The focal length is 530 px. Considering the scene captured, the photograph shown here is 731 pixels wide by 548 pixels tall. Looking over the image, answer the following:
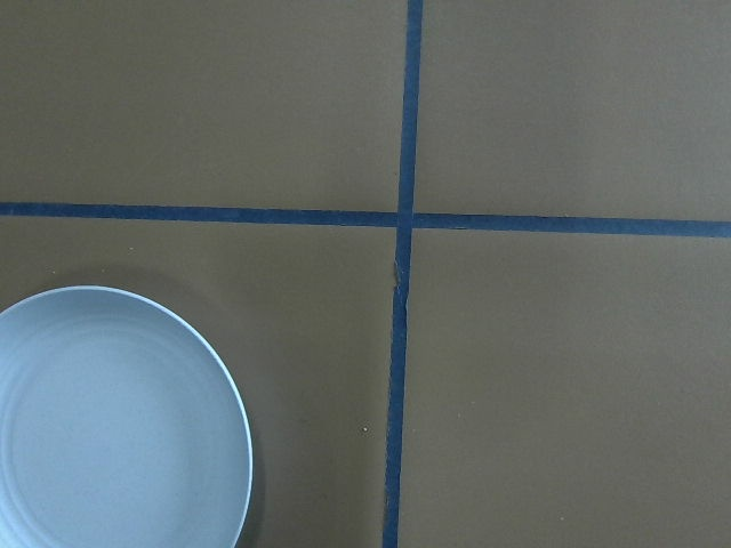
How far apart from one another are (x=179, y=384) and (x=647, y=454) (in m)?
0.313

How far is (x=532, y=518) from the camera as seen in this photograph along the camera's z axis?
1.130 ft

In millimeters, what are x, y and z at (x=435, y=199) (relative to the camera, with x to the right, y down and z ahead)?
(46, -49, 356)

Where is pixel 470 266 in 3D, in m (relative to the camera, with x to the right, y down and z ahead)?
(0.069, -0.004, 0.352)

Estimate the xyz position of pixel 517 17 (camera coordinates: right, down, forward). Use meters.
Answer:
(0.101, -0.170, 0.352)

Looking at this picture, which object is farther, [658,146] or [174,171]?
[174,171]

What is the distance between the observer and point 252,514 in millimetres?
365

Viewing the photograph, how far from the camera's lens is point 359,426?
1.174 feet

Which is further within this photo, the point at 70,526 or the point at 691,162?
the point at 70,526

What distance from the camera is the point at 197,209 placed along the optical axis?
1.226 feet

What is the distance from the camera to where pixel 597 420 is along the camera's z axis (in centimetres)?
34.2

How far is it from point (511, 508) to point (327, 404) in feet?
0.454

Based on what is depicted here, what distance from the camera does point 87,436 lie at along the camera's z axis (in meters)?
0.374

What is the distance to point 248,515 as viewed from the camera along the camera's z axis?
36.6 centimetres

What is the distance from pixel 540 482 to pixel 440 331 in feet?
0.384

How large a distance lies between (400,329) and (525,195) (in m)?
0.122

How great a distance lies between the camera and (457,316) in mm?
352

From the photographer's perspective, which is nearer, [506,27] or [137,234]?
[506,27]

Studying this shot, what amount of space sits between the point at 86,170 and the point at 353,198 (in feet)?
0.647

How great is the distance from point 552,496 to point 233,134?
32.5cm

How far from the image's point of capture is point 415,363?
1.164 feet
